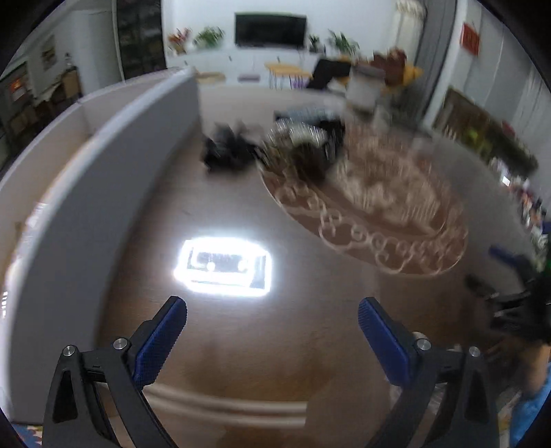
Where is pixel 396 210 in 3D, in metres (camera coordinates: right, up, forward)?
(0.164, 0.037, 0.238)

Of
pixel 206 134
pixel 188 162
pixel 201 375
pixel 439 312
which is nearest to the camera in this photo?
pixel 201 375

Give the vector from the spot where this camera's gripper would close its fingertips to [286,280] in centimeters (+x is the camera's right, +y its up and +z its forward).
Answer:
(1.5, -0.1, 4.9)

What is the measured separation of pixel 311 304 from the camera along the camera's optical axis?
16.9 centimetres

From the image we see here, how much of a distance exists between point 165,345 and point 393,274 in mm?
204

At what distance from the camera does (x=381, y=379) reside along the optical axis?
0.13 meters

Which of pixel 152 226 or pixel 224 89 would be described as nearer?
pixel 152 226

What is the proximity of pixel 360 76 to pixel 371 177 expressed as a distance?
29.2 centimetres

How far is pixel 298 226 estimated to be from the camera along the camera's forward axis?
21.1 cm

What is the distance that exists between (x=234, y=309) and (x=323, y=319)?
73mm

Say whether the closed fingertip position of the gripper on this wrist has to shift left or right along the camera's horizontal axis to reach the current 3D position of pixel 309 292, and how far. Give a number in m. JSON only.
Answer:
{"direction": "right", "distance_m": 0.034}

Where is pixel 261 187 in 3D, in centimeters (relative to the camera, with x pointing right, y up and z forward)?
(-1.0, 5.8, 23.9)

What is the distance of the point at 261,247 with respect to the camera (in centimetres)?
19.6

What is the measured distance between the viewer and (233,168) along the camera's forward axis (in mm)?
256

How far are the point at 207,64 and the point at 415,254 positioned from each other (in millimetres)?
3087

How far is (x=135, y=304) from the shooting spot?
155 mm

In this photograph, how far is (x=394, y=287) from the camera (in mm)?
179

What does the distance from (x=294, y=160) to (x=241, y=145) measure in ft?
0.22

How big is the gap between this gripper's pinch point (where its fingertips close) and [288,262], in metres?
0.06

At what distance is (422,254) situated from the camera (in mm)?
203

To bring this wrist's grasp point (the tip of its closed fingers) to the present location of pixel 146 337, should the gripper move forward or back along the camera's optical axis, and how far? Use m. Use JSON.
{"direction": "back", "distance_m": 0.062}

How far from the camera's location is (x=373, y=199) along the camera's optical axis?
24.4 centimetres

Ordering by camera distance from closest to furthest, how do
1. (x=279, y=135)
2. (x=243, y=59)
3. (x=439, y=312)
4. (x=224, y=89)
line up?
(x=439, y=312) → (x=279, y=135) → (x=224, y=89) → (x=243, y=59)

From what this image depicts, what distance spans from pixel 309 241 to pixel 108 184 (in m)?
0.20

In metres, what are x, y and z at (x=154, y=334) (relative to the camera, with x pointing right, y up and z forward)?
(-0.048, -0.040, 0.072)

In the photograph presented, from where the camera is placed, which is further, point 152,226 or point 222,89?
point 222,89
